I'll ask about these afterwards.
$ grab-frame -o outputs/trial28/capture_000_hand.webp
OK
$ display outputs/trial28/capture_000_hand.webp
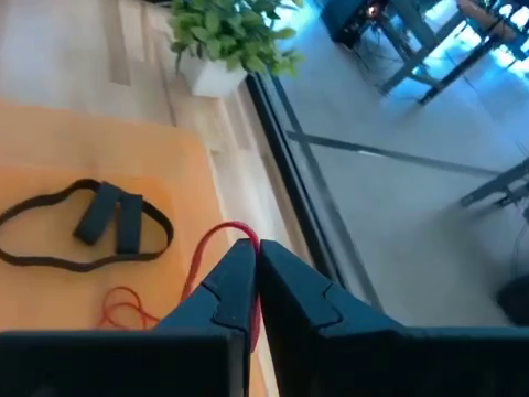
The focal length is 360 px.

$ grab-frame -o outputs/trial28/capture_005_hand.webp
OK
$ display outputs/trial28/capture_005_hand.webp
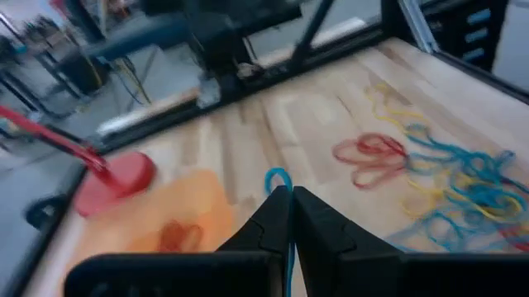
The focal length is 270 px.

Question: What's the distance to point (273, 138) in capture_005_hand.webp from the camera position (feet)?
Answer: 1.5 ft.

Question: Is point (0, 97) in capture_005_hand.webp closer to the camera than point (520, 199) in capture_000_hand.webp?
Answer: No.

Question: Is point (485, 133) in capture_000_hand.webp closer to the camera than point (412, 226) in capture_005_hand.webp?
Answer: No.

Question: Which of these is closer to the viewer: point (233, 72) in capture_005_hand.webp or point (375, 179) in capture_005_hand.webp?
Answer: Point (375, 179) in capture_005_hand.webp.

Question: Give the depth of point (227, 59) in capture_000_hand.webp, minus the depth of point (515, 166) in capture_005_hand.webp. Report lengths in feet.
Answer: 0.4 ft.

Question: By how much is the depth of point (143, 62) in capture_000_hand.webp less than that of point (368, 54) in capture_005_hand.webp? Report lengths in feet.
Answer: 0.3 ft.

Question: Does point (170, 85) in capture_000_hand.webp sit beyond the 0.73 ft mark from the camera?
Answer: Yes.

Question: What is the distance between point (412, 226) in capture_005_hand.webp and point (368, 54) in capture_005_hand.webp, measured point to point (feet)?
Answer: 1.3 ft.

